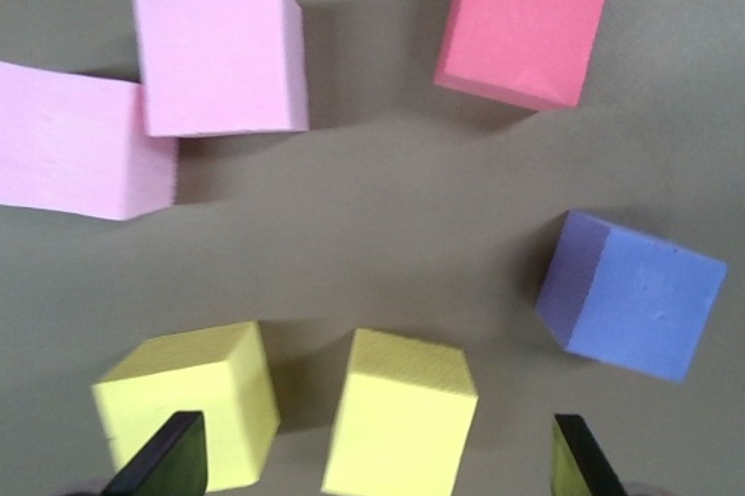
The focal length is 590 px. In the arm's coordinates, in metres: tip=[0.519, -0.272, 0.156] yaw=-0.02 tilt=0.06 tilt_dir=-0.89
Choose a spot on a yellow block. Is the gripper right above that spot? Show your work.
Yellow block: at (408, 401)
Spot straight below the gripper: (385, 299)
Error right in the picture ≈ 0.011 m
Error up in the picture ≈ -0.033 m
Picture right, in the arm's axes = (cos(yaw), sin(yaw)) = (cos(-0.02), sin(-0.02)) = (1.000, -0.020)
Picture up, in the arm's axes = (-sin(yaw), cos(yaw)) = (0.020, 1.000)
Move = error right × picture right + error up × picture up = 0.011 × (1.000, -0.020) + (-0.033) × (0.020, 1.000) = (0.010, -0.033) m
Goal = tip + move = (0.519, -0.272) + (0.010, -0.033) = (0.529, -0.305) m
Length of the move = √(0.010² + (-0.033)²) = 0.034 m
Lined up (within 0.02 m)? 0.034 ≥ 0.02, so no
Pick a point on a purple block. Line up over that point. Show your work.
Purple block: at (62, 144)
Spot straight below the gripper: (385, 299)
Error right in the picture ≈ -0.134 m
Error up in the picture ≈ 0.087 m
Picture right, in the arm's axes = (cos(yaw), sin(yaw)) = (cos(-0.02), sin(-0.02)) = (1.000, -0.020)
Picture up, in the arm's axes = (-sin(yaw), cos(yaw)) = (0.020, 1.000)
Move = error right × picture right + error up × picture up = -0.134 × (1.000, -0.020) + 0.087 × (0.020, 1.000) = (-0.132, 0.090) m
Goal = tip + move = (0.519, -0.272) + (-0.132, 0.090) = (0.387, -0.182) m
Length of the move = √((-0.132)² + 0.090²) = 0.160 m
Lined up to begin with (within 0.02 m)? 0.160 ≥ 0.02, so no
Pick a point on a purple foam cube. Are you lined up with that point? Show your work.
Purple foam cube: at (627, 298)
Spot straight below the gripper: (385, 299)
Error right in the picture ≈ 0.113 m
Error up in the picture ≈ 0.013 m
Picture right, in the arm's axes = (cos(yaw), sin(yaw)) = (cos(-0.02), sin(-0.02)) = (1.000, -0.020)
Picture up, in the arm's axes = (-sin(yaw), cos(yaw)) = (0.020, 1.000)
Move = error right × picture right + error up × picture up = 0.113 × (1.000, -0.020) + 0.013 × (0.020, 1.000) = (0.113, 0.011) m
Goal = tip + move = (0.519, -0.272) + (0.113, 0.011) = (0.632, -0.261) m
Length of the move = √(0.113² + 0.011²) = 0.114 m
Lined up (within 0.02 m)? 0.114 ≥ 0.02, so no
